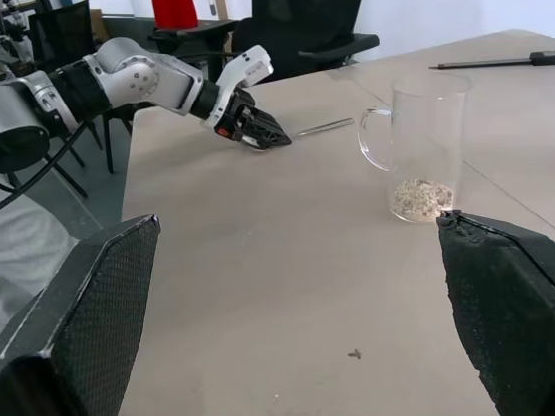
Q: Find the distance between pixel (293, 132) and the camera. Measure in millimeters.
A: Approx. 538 mm
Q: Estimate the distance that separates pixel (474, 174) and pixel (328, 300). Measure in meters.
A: Approx. 0.220 m
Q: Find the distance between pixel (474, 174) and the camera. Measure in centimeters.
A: Approx. 40.6 cm
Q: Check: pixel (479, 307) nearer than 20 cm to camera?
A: Yes
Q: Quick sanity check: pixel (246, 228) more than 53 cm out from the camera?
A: No
